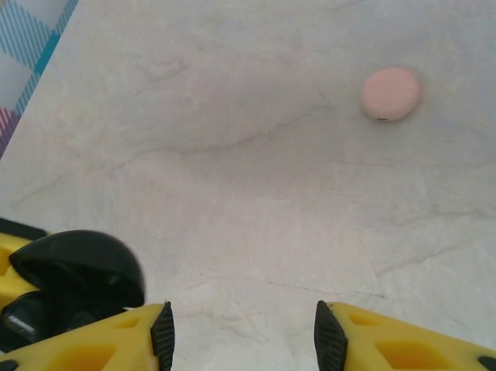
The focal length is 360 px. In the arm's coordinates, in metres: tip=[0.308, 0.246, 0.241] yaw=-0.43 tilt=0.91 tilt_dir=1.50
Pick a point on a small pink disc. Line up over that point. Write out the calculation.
Small pink disc: at (390, 94)
Going straight down, the gripper lands at: (361, 324)
Offset right in the picture ≈ 0.053 m
Offset up in the picture ≈ 0.189 m
Picture right, in the arm's axes = (cos(yaw), sin(yaw)) = (cos(-0.43), sin(-0.43)) = (0.909, -0.417)
Picture up, in the arm's axes = (-sin(yaw), cos(yaw)) = (0.417, 0.909)
Move = offset right × picture right + offset up × picture up = 0.053 × (0.909, -0.417) + 0.189 × (0.417, 0.909) = (0.127, 0.150) m
New position = tip + move = (0.308, 0.246) + (0.127, 0.150) = (0.435, 0.396) m
Length of the move = √(0.127² + 0.150²) = 0.197 m
Lined up before moving (within 0.02 m)? 0.197 ≥ 0.02, so no
